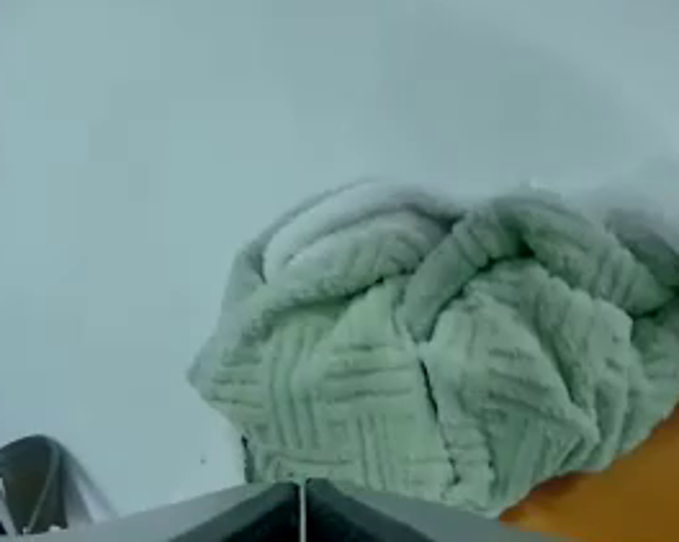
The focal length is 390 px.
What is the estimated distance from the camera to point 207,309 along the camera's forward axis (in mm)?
645

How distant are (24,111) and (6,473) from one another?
42.61 inches

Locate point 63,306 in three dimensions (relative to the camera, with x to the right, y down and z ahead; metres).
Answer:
(-0.646, 0.079, 0.785)

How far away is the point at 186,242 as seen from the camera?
645mm

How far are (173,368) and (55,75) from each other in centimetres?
73.4

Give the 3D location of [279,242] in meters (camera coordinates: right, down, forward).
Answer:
(-0.060, -0.029, 0.389)

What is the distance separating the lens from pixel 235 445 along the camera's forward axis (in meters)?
0.351

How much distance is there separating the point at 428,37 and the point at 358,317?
408 mm

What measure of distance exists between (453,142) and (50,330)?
0.975 m

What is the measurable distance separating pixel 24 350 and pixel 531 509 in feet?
3.915

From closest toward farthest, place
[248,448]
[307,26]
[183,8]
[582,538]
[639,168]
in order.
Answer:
[582,538]
[248,448]
[639,168]
[307,26]
[183,8]

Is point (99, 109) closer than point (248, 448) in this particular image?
No

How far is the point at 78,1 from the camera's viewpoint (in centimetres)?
68.5

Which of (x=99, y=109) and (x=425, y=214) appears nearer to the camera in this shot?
(x=425, y=214)

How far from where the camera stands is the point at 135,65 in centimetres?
64.7

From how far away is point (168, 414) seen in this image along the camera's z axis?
0.707 meters

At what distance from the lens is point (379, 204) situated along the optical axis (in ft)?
1.179

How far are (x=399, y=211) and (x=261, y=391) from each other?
0.657 ft

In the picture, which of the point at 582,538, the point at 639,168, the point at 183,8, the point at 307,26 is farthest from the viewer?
the point at 183,8

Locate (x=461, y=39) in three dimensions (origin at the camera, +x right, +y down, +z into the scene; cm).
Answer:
(16.5, -30.7, 47.6)

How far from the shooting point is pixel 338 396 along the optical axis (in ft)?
0.960

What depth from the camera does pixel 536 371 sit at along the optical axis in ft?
0.774

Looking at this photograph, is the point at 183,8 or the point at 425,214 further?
the point at 183,8
